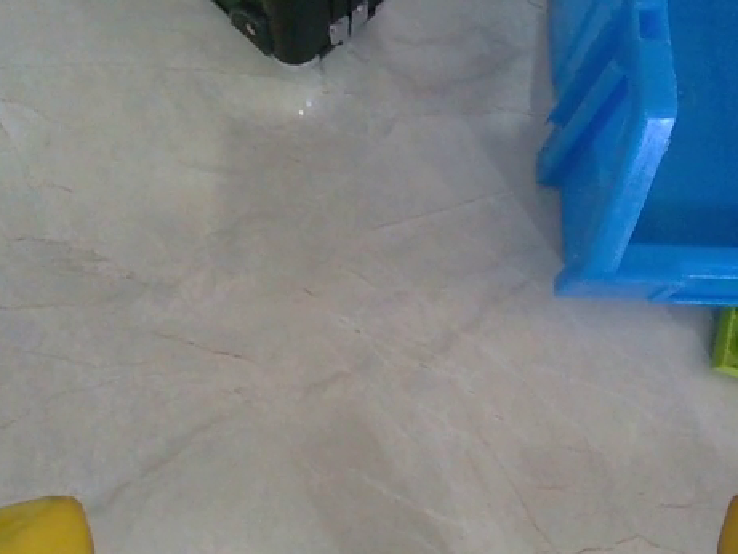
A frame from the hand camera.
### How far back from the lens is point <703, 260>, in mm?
approximately 228 mm

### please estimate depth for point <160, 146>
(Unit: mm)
approximately 294 mm

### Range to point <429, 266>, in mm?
approximately 283 mm

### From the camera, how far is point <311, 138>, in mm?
approximately 297 mm

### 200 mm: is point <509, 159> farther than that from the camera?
yes

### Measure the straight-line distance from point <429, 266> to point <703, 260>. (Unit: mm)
approximately 112 mm

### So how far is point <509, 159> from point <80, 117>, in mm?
approximately 200 mm

